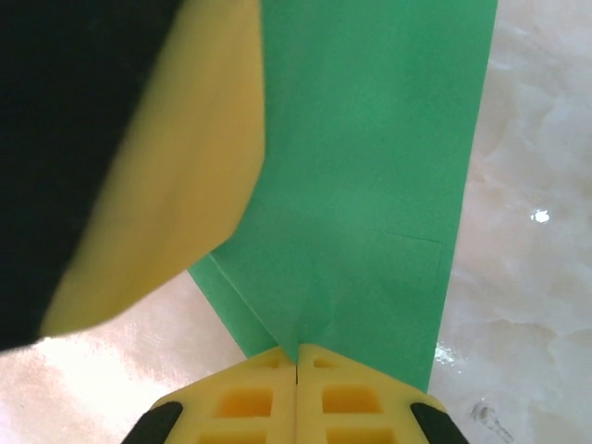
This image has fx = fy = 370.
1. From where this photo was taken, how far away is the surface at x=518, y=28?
around 0.11 metres
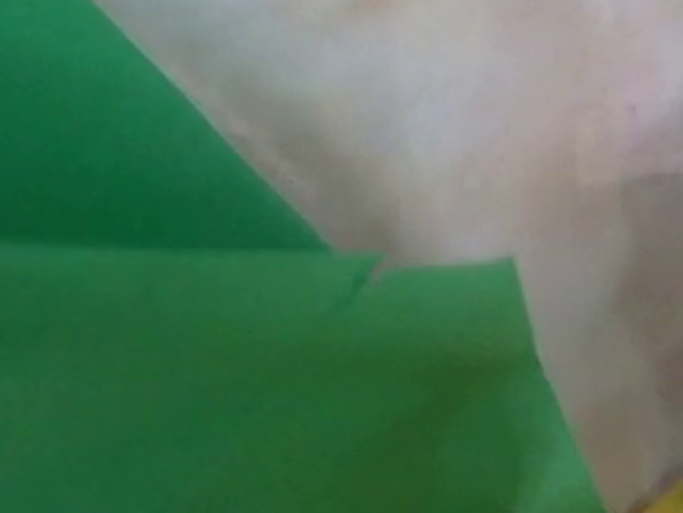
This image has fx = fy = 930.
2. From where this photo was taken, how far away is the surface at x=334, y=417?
around 0.08 metres
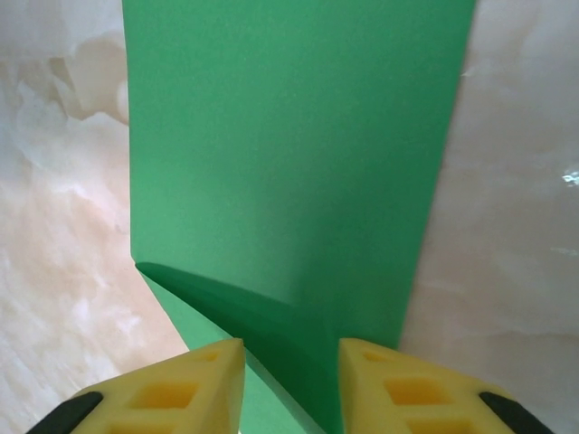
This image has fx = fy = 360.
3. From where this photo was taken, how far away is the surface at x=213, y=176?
around 0.10 metres
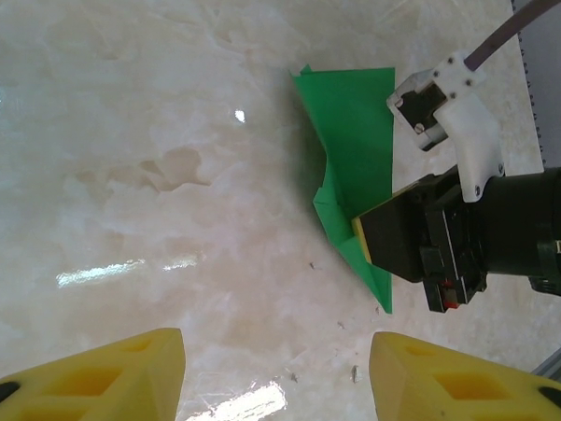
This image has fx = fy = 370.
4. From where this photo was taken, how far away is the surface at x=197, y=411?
around 0.22 metres
